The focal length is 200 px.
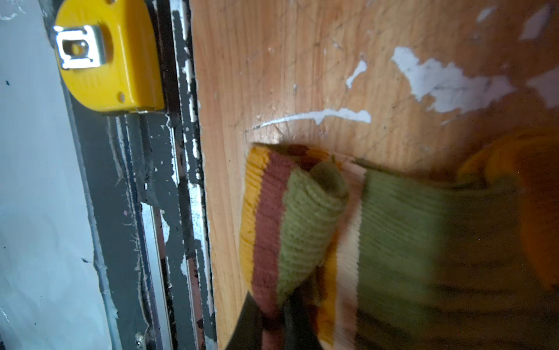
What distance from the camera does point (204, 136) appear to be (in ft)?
0.37

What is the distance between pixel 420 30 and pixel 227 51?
3.21 inches

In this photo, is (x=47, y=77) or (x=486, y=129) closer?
(x=486, y=129)

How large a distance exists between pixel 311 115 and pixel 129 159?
0.13 m

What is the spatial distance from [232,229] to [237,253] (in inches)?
0.55

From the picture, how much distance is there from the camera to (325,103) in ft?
0.28

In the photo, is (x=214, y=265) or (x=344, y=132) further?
(x=214, y=265)

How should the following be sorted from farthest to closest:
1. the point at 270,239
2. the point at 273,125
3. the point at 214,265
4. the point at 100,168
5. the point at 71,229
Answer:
the point at 71,229 → the point at 100,168 → the point at 214,265 → the point at 273,125 → the point at 270,239

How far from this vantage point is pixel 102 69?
0.10 m

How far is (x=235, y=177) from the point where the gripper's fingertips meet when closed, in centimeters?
5.2

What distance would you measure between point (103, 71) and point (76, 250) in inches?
7.19

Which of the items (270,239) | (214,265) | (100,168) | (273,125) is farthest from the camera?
(100,168)

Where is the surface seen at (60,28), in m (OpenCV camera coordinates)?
(-0.112, -0.069, 0.103)

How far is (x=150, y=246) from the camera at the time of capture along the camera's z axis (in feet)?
0.50

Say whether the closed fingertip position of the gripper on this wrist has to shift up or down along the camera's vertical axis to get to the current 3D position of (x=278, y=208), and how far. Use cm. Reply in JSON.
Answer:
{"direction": "up", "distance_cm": 3.8}

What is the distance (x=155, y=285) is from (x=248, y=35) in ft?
0.59

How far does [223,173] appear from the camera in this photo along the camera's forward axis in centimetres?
11.2

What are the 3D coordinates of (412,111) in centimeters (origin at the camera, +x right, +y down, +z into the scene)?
(5.4, -2.1, 7.6)

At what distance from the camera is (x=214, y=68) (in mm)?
102

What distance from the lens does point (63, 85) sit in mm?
151

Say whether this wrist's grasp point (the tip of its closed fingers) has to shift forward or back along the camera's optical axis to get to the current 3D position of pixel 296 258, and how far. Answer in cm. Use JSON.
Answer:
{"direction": "back", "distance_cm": 2.6}

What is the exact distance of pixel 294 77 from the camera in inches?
3.51

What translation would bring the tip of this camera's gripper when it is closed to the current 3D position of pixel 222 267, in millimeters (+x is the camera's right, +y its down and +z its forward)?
(-31, 9, 31)

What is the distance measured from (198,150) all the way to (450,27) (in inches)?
4.89

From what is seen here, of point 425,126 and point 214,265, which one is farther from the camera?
point 214,265

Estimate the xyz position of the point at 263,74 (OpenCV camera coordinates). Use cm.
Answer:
(-0.4, -4.2, 9.4)

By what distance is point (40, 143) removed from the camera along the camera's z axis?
179 mm
